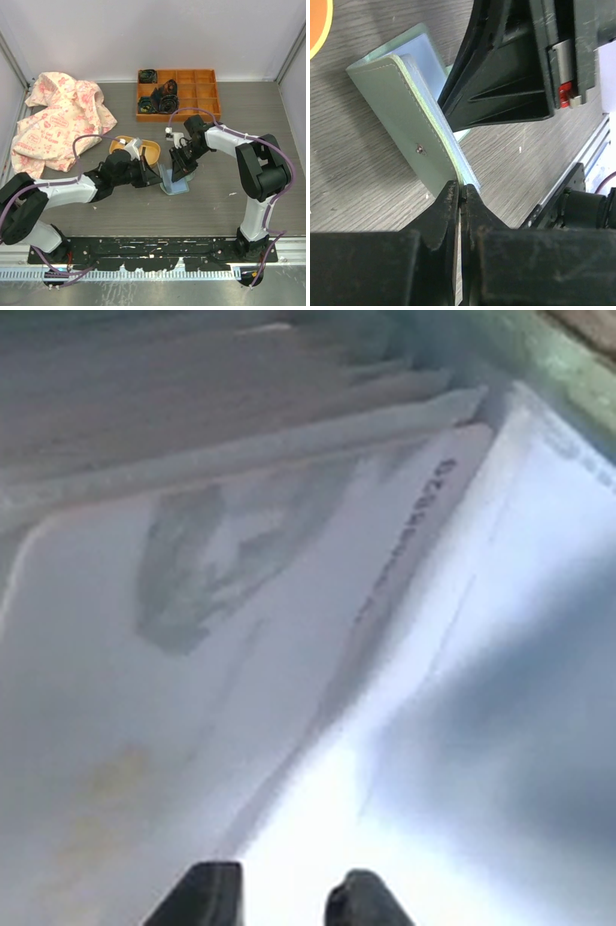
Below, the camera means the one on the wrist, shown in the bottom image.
Pixel [435, 757] lies at roughly 6.0 inches from the camera.
The distance from pixel [435, 757] to pixel [253, 417] is 2.2 inches.
Judging by eye, pixel [429, 524] is 5.3 inches from the camera.
The distance from pixel [222, 311] to pixel [222, 878] is 2.2 inches.
The estimated depth of pixel [222, 311] from the camera is 4.9 inches.
